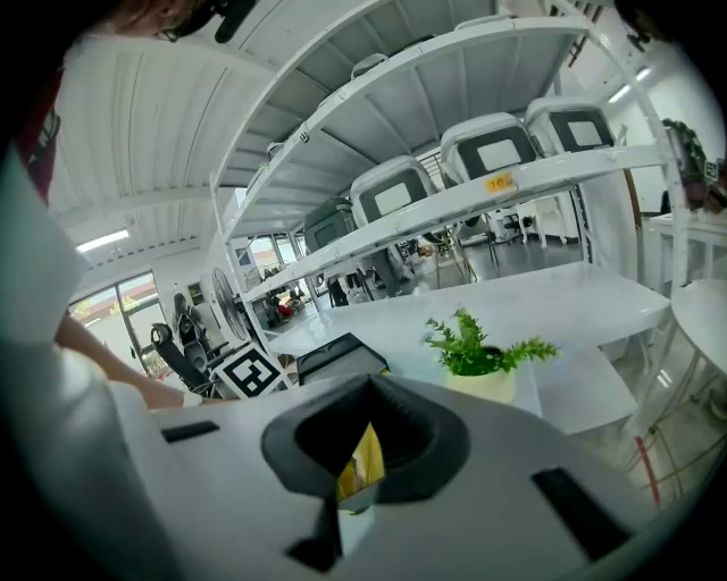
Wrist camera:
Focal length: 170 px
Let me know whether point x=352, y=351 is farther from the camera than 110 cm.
nope

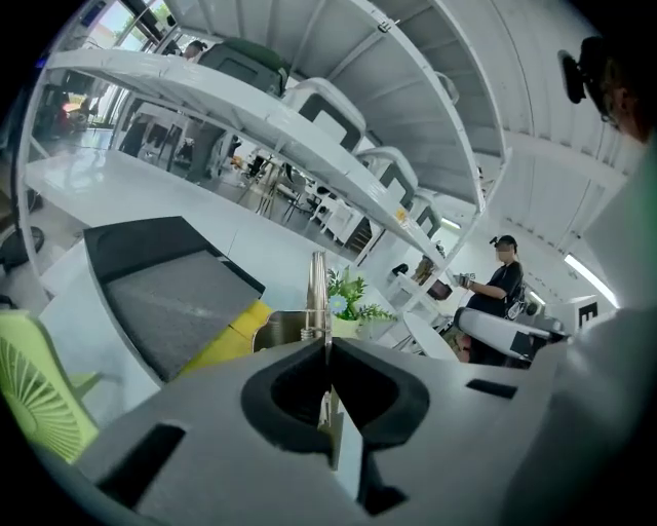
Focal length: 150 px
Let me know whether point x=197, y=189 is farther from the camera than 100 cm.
nope

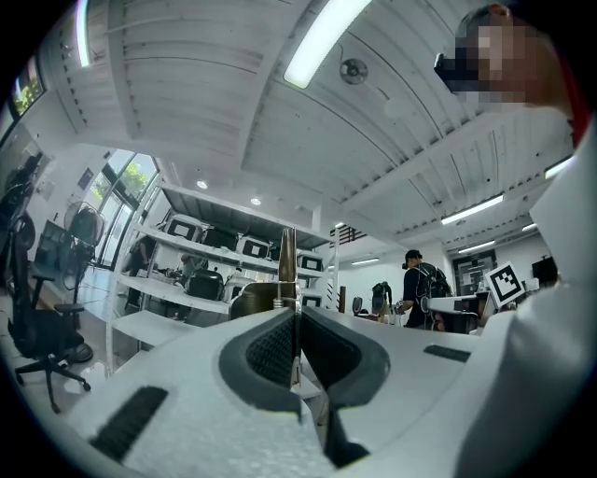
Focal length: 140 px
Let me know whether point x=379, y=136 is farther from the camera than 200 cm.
nope

